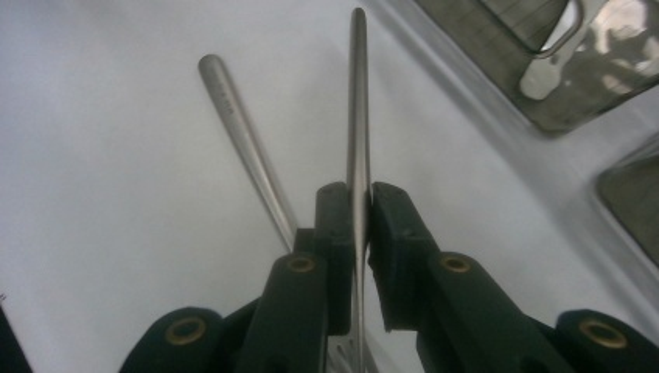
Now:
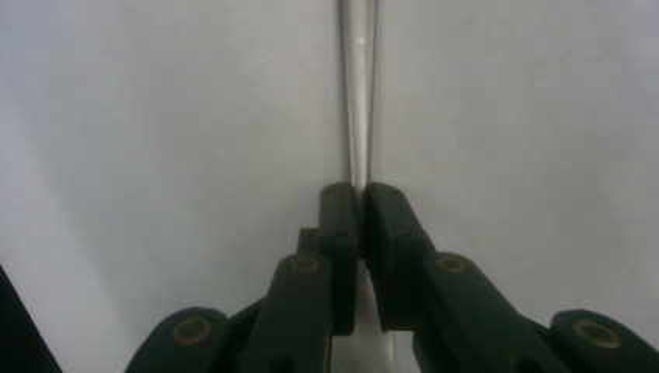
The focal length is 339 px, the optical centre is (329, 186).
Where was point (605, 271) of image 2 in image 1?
[455, 247]
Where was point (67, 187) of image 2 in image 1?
[71, 261]
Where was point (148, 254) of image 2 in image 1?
[129, 299]
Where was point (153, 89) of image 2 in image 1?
[130, 185]
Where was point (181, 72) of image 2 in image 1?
[148, 171]
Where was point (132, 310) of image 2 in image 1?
[118, 347]
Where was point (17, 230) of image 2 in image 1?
[32, 301]
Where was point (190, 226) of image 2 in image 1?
[159, 272]
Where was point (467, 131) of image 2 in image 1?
[336, 172]
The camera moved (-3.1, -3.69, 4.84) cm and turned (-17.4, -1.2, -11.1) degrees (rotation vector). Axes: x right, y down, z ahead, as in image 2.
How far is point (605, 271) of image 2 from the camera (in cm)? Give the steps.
Match in image 1: (455, 247)
Lens distortion: small
With the camera's turn undone = (455, 247) rotated by (17.4, 1.2, 11.1) degrees = (457, 168)
Shift in x = 457 − 605 = -148 px
Pixels from centre = 457 − 329 = 128 px
Depth = (focal length × move right − pixels from centre × move ahead) / shift = (339 × (-3.1) − 128 × 4.84) / (-148) = (-1050.9 − 619.52) / (-148) = -1670.42 / (-148) = 11.3 cm
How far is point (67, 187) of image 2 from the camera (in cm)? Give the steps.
Match in image 1: (71, 261)
Lens distortion: small
With the camera's turn undone = (71, 261) rotated by (17.4, 1.2, 11.1) degrees = (82, 108)
Shift in y = 108 − 187 = -79 px
Pixels from centre = 108 − 186 = -78 px
Depth = (focal length × move down − pixels from centre × move ahead) / shift = (339 × (-3.69) − (-78) × 4.84) / (-79) = (-1250.91 − (-377.52)) / (-79) = -873.39 / (-79) = 11.1 cm
